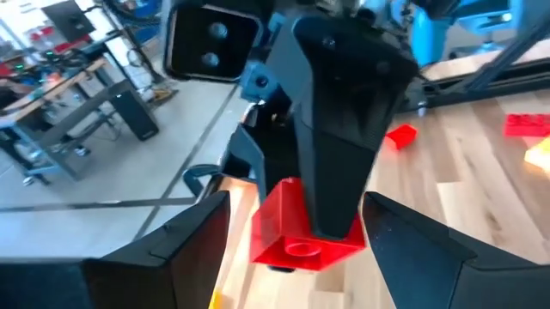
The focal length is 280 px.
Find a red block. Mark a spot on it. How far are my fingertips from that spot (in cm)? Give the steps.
Where the fingertips would meet: at (302, 205), depth ~ 11.0 cm
Red block: at (524, 124), depth ~ 42.6 cm
Ahead = object depth - fingertip depth = 42.6 - 11.0 = 31.6 cm
Right of the fingertips ~ 37.3 cm
Down from the fingertips ~ -6.9 cm
Total distance = sqrt(ahead**2 + right**2 + down**2) = sqrt(31.6**2 + 37.3**2 + (-6.9)**2) = 49.4 cm
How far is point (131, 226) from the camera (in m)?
2.136
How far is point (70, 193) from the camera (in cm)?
294.6
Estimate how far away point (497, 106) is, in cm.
49.8
